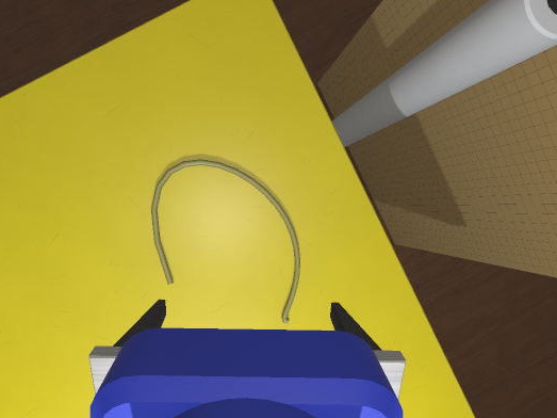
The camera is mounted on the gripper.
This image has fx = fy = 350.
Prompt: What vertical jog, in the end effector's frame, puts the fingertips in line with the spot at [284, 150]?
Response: 4.6 cm up.

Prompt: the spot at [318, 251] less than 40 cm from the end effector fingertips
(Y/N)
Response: Y.

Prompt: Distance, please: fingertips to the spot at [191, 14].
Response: 34.1 cm.

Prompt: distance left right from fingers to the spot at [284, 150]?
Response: 3.8 cm to the right.

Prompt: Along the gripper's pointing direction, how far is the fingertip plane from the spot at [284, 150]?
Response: 25.5 cm.

